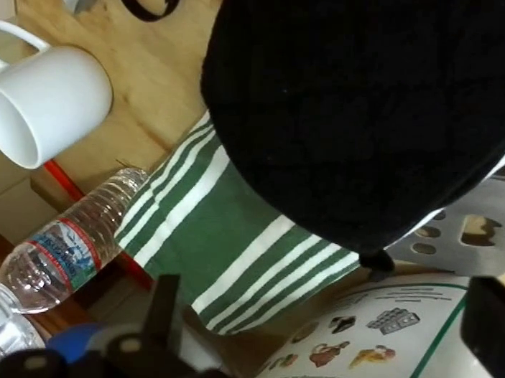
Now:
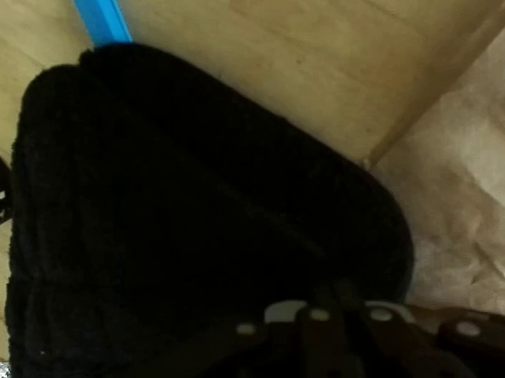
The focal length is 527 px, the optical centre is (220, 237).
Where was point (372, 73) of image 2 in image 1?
out of view
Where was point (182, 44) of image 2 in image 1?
out of view
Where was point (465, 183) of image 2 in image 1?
out of view
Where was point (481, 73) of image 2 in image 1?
out of view
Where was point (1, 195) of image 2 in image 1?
out of view
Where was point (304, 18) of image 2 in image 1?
out of view
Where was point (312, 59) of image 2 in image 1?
out of view
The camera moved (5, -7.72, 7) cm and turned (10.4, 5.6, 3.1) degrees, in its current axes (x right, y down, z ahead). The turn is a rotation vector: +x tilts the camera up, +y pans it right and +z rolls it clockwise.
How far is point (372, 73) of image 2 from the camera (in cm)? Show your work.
Same point in image 1: out of view, so can't triangulate
Estimated depth: about 17.5 cm
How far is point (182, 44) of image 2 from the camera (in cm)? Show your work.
Same point in image 1: out of view, so can't triangulate
Estimated depth: about 20.8 cm
